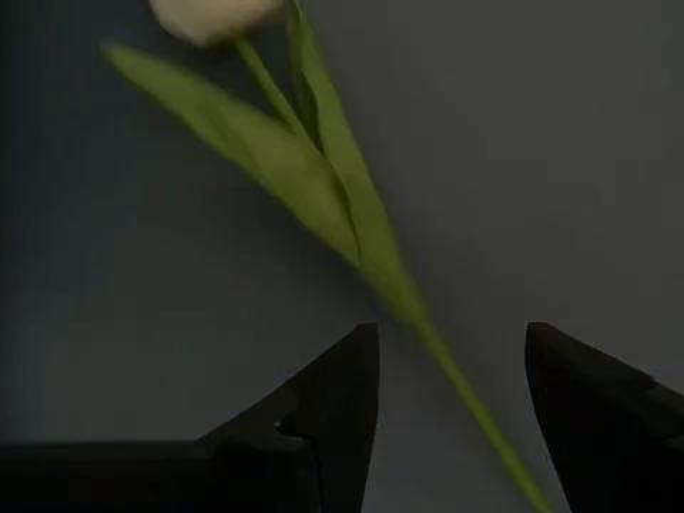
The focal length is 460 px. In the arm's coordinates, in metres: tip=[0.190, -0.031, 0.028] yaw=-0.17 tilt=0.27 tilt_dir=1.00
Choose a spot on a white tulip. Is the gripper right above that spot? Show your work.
White tulip: at (317, 170)
Where the gripper would land: (434, 310)
Gap right in the image ≈ -0.033 m
Gap up in the image ≈ 0.041 m
Image right, in the arm's axes = (cos(yaw), sin(yaw)) = (cos(-0.17), sin(-0.17)) = (0.986, -0.169)
Image up, in the arm's axes = (-sin(yaw), cos(yaw)) = (0.169, 0.986)
Move = gap right × image right + gap up × image up = -0.033 × (0.986, -0.169) + 0.041 × (0.169, 0.986) = (-0.026, 0.046) m
Target = tip + move = (0.190, -0.031) + (-0.026, 0.046) = (0.164, 0.015) m
Length of the move = √((-0.026)² + 0.046²) = 0.053 m
Lined up (within 0.02 m)? 0.053 ≥ 0.02, so no
